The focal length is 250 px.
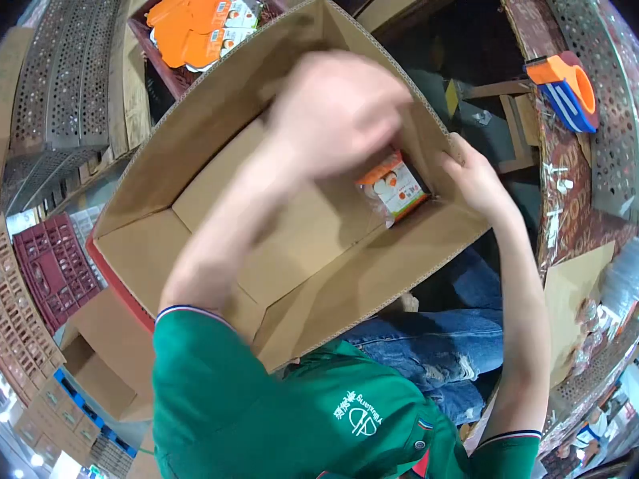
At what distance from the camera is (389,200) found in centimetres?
46.5

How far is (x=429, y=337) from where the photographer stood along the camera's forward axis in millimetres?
400

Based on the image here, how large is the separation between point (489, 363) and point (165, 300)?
1.811 ft

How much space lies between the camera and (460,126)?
647 millimetres

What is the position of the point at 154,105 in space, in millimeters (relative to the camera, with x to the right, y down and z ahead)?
(-584, -479, 630)

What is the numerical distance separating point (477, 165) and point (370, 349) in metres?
0.346

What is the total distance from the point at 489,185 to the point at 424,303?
0.365 meters

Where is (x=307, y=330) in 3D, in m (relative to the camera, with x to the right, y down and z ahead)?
(-0.019, 0.147, 0.381)

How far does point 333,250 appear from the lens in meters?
0.568

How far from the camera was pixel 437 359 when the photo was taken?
0.360 m

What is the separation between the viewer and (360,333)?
1.434 ft

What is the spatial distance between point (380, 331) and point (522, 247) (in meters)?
0.300

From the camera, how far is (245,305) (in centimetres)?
56.6

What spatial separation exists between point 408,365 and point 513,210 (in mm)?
300

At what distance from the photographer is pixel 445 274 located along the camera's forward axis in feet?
1.697

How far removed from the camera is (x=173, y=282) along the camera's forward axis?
0.236 metres

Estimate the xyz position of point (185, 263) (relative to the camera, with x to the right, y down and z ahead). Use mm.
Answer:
(-141, 25, 232)
